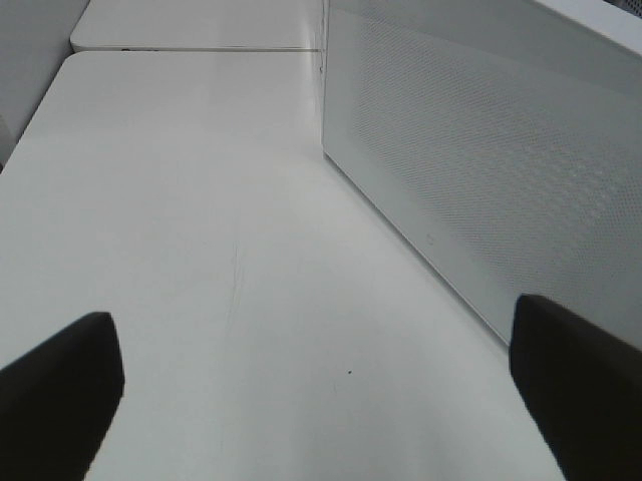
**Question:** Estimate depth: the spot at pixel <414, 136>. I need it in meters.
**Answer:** Its depth is about 0.397 m.

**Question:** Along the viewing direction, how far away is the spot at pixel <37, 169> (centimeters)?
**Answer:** Looks like 53.3 cm.

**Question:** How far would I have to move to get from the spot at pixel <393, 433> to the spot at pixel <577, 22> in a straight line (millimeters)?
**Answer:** I get 279 mm.

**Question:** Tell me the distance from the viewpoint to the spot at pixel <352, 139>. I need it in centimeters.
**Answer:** Its depth is about 48.4 cm.

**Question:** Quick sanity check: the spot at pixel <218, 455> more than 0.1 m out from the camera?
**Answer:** Yes.

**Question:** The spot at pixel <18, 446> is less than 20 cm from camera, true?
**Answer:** Yes.

